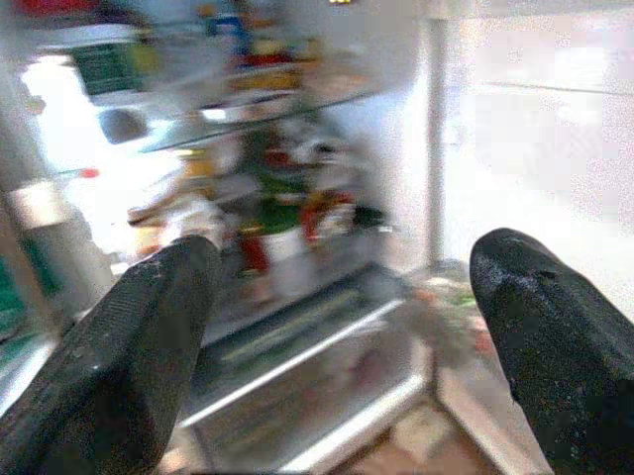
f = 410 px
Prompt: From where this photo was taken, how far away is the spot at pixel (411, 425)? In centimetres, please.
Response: 87 cm.

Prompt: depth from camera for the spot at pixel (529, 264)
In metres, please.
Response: 0.08 m.

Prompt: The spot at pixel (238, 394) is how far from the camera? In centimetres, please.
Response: 62 cm.

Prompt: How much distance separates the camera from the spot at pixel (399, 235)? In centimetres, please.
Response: 77 cm.

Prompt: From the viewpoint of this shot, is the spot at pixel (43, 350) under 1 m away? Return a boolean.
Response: True

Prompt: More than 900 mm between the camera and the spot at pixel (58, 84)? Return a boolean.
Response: False

